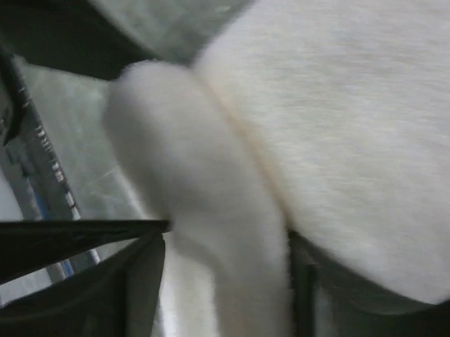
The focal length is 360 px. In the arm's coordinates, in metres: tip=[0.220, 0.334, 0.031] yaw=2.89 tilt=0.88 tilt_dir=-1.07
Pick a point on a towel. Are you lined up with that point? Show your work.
Towel: at (351, 125)
Going straight down, the gripper lands at: (224, 239)
Gap right in the image ~ 0.052 m
Gap up in the image ~ 0.050 m
Image right, in the arm's axes = (cos(yaw), sin(yaw)) = (cos(2.89), sin(2.89)) = (-0.969, 0.249)
Image up, in the arm's axes = (-sin(yaw), cos(yaw)) = (-0.249, -0.969)
Move = gap right * image right + gap up * image up = 0.052 * (-0.969, 0.249) + 0.050 * (-0.249, -0.969) = (-0.063, -0.036) m
Goal = tip + move = (0.220, 0.334) + (-0.063, -0.036) = (0.157, 0.298) m
Distance to move = sqrt((-0.063)**2 + (-0.036)**2) = 0.073 m
Lined up (within 0.02 m)? 0.073 >= 0.02, so no
